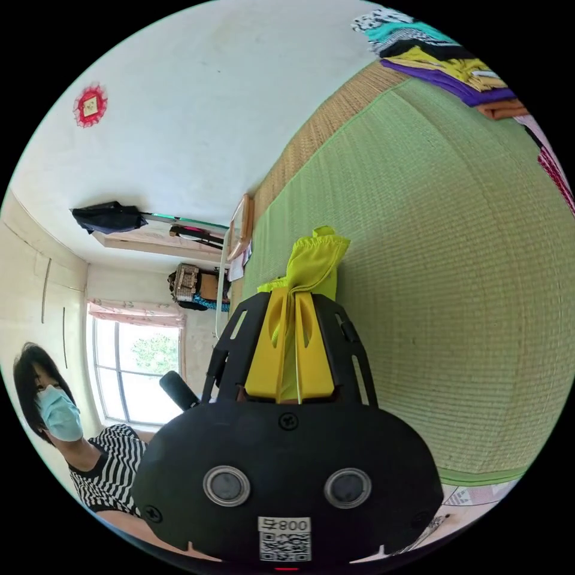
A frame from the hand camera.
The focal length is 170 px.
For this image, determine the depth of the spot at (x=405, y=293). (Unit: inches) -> Roughly 9.2 inches.
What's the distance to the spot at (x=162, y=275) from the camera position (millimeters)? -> Roughly 2872 millimeters.
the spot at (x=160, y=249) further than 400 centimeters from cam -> No.
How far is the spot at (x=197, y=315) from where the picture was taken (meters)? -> Roughly 3.187 meters.
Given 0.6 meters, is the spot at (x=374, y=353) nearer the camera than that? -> Yes.
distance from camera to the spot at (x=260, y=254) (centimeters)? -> Looks like 84.2 centimeters.
